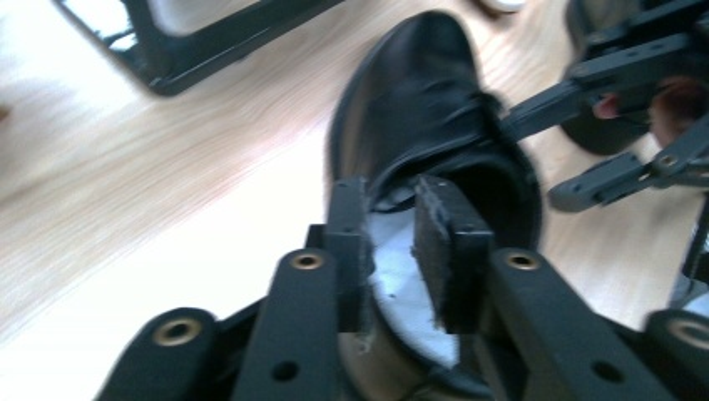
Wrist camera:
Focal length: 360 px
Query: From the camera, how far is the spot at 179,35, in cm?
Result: 25.2 cm.
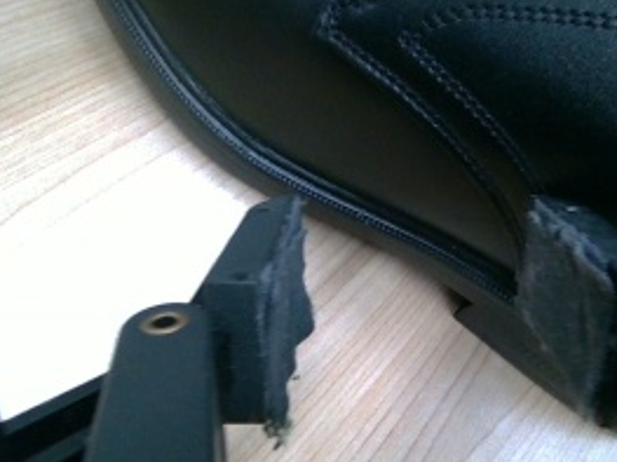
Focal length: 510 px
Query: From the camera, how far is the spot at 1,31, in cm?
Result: 15.8 cm.
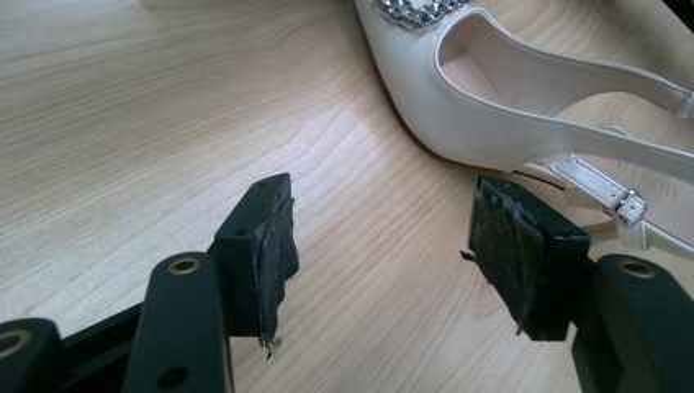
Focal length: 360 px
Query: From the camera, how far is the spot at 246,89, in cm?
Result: 17.8 cm.
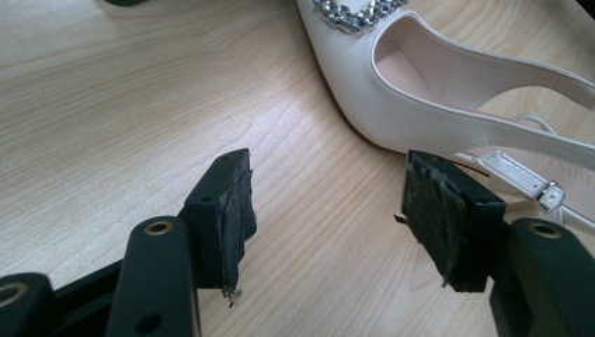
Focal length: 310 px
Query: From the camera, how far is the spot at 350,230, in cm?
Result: 17.0 cm.
